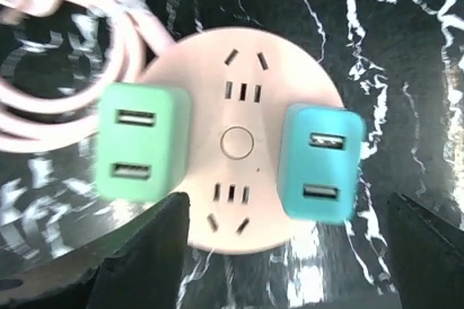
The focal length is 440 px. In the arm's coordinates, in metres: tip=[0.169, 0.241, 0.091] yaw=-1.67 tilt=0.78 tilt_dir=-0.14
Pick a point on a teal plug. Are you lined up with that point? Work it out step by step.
Teal plug: pixel (322, 143)
Spot straight below the gripper: (285, 194)
Gap right in the image ≈ 0.014 m
Gap up in the image ≈ 0.019 m
Image right, in the arm's axes = (cos(yaw), sin(yaw)) = (cos(-1.67), sin(-1.67)) = (-0.099, -0.995)
Image up, in the arm's axes = (-sin(yaw), cos(yaw)) = (0.995, -0.099)
Move = gap right · image right + gap up · image up = 0.014 · (-0.099, -0.995) + 0.019 · (0.995, -0.099) = (0.018, -0.016) m
New position = tip + move = (0.169, 0.241) + (0.018, -0.016) = (0.187, 0.225) m
Length of the move = √(0.018² + (-0.016)²) = 0.024 m
Lined up (within 0.02 m)? 0.024 ≥ 0.02, so no
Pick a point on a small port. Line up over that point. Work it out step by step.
Small port: pixel (312, 191)
Spot straight below the gripper: (285, 194)
Gap right in the image ≈ 0.010 m
Gap up in the image ≈ 0.001 m
Image right, in the arm's axes = (cos(yaw), sin(yaw)) = (cos(-1.67), sin(-1.67)) = (-0.099, -0.995)
Image up, in the arm's axes = (-sin(yaw), cos(yaw)) = (0.995, -0.099)
Move = gap right · image right + gap up · image up = 0.010 · (-0.099, -0.995) + 0.001 · (0.995, -0.099) = (0.000, -0.010) m
New position = tip + move = (0.169, 0.241) + (0.000, -0.010) = (0.169, 0.231) m
Length of the move = √(0.000² + (-0.010)²) = 0.010 m
Lined up already (within 0.02 m)? 0.010 < 0.02, so yes
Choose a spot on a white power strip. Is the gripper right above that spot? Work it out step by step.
White power strip: pixel (241, 74)
Spot straight below the gripper: (285, 194)
Gap right in the image ≈ -0.019 m
Gap up in the image ≈ 0.047 m
Image right, in the arm's axes = (cos(yaw), sin(yaw)) = (cos(-1.67), sin(-1.67)) = (-0.099, -0.995)
Image up, in the arm's axes = (-sin(yaw), cos(yaw)) = (0.995, -0.099)
Move = gap right · image right + gap up · image up = -0.019 · (-0.099, -0.995) + 0.047 · (0.995, -0.099) = (0.049, 0.014) m
New position = tip + move = (0.169, 0.241) + (0.049, 0.014) = (0.218, 0.255) m
Length of the move = √(0.049² + 0.014²) = 0.051 m
Lined up (within 0.02 m)? 0.051 ≥ 0.02, so no
